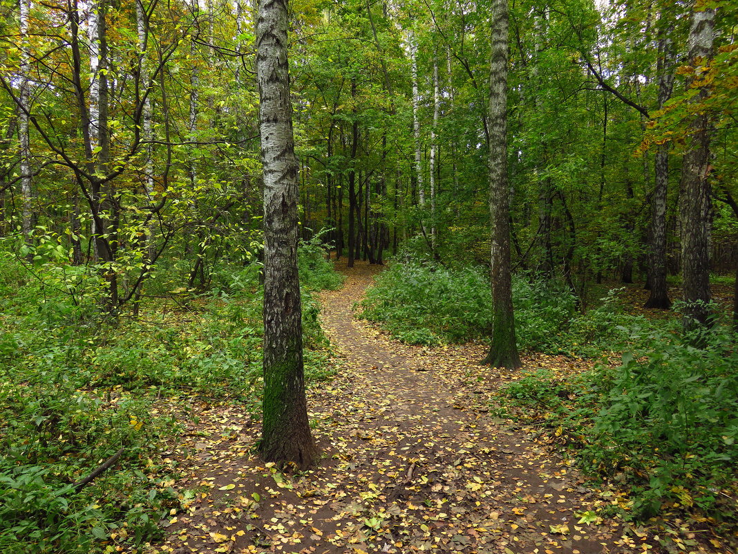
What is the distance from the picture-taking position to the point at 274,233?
3887mm

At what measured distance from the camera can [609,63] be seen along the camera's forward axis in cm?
1475

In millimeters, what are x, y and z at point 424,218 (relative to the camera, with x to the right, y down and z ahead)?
(2613, -2759, 17062)

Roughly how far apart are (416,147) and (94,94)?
13.8 m

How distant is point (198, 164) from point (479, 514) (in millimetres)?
8690

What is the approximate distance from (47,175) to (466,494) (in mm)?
12932

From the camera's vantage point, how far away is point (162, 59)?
5961 millimetres

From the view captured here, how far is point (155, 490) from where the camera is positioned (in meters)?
3.23

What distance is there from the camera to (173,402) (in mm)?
5188

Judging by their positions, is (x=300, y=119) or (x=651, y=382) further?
(x=300, y=119)

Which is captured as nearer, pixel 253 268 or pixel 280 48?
pixel 280 48

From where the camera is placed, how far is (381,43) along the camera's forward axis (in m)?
19.2

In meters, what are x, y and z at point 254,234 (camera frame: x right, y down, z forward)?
(-2.43, -0.90, 7.71)

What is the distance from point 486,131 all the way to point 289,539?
12.9 metres

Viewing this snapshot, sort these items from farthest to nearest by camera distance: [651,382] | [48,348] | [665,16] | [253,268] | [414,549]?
[253,268], [665,16], [48,348], [651,382], [414,549]

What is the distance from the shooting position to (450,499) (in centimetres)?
397

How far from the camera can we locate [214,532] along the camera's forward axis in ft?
10.4

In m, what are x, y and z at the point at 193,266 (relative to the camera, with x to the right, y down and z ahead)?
(-5.90, -0.35, 12.18)

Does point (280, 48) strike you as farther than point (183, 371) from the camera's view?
No

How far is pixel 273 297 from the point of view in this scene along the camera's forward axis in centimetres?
394

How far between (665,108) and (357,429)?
243 inches

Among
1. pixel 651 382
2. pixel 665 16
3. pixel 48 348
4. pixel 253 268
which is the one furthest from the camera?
pixel 253 268

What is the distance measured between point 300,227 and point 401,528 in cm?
2525
